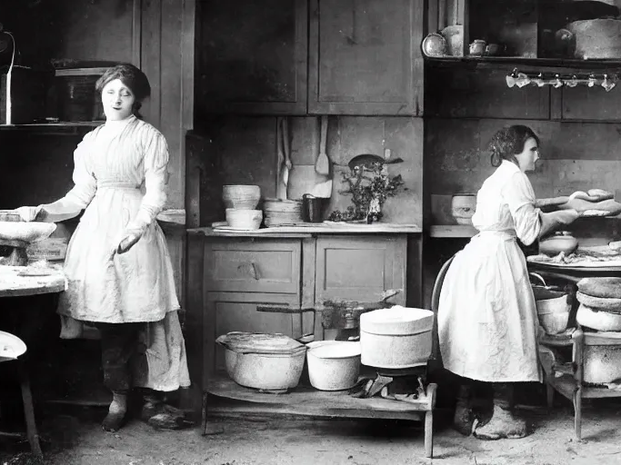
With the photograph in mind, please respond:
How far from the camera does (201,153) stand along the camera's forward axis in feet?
18.4

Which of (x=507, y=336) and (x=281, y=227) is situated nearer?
(x=507, y=336)

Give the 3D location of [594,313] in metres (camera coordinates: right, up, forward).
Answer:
(1.75, -0.50, 4.71)

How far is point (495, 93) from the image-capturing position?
230 inches

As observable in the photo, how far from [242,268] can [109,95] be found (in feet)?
5.27

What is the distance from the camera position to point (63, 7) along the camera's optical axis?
5.43 m

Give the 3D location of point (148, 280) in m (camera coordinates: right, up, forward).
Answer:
(-0.92, -0.27, 4.49)

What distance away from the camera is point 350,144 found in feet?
19.2

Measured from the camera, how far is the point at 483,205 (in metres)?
4.58

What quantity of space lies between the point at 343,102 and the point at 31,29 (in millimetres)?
2206

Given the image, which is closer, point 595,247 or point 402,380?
point 402,380

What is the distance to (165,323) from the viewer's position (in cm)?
471

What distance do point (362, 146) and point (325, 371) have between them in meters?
2.02

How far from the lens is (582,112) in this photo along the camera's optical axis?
19.0ft

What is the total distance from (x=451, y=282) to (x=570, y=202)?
137 cm

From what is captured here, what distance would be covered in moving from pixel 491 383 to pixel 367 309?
37.6 inches

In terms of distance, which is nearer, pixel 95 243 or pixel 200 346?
pixel 95 243

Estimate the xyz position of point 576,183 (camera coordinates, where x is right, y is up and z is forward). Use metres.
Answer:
(2.04, 0.37, 5.84)

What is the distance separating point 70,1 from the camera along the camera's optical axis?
5436mm

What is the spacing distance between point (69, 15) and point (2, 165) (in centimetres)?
112

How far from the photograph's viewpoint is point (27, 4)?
5.38m
